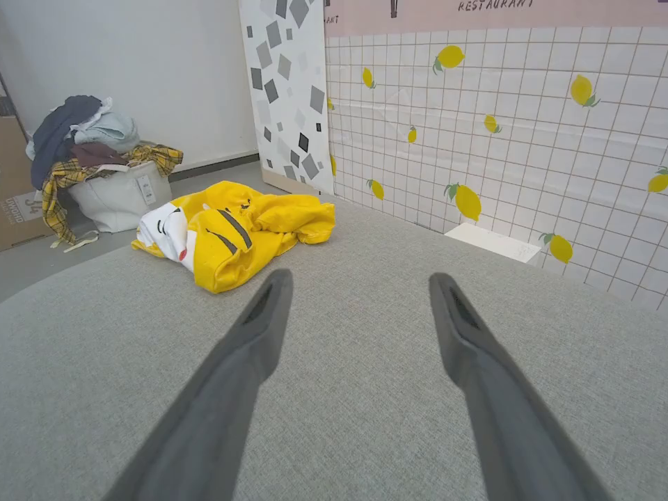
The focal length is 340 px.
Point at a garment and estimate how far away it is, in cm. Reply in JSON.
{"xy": [80, 106], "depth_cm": 119.2}
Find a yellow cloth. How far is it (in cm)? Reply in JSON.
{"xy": [67, 172], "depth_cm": 113.5}
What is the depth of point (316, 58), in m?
1.143
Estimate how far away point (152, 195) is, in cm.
133.1
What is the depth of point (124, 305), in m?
0.342
